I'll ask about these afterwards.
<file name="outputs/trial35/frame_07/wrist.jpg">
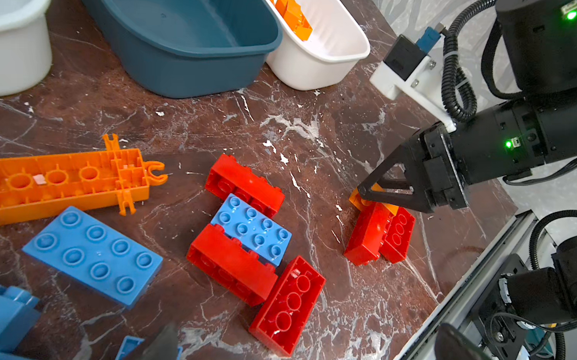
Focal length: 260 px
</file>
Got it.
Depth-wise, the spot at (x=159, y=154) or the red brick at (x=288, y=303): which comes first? The red brick at (x=288, y=303)
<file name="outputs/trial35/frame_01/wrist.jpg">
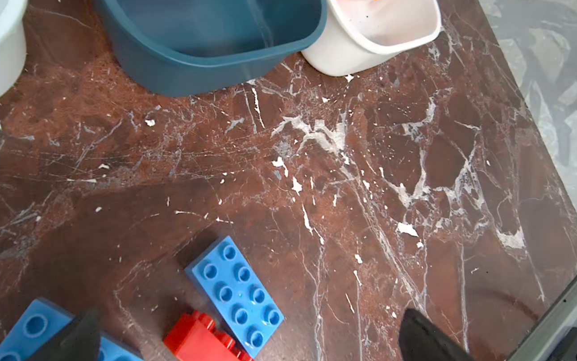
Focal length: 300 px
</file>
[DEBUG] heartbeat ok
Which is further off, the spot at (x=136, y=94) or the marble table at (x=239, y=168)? The marble table at (x=239, y=168)
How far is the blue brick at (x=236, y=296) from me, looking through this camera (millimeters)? 191 mm
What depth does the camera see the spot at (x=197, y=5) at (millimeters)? 240 mm
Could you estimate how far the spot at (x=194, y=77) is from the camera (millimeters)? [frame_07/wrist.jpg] 245 mm
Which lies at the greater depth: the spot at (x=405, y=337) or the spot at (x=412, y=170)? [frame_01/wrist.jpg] The spot at (x=412, y=170)
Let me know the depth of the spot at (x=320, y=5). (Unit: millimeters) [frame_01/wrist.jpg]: 226 mm
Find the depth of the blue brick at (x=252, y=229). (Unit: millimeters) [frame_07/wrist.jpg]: 216 mm
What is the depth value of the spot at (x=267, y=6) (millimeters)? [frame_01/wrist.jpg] 262 mm
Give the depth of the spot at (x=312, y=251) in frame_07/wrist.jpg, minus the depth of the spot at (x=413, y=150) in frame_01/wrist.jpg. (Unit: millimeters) -107 mm
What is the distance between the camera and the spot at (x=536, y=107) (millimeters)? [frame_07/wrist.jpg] 181 mm
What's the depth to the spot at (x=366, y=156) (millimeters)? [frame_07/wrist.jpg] 367 mm
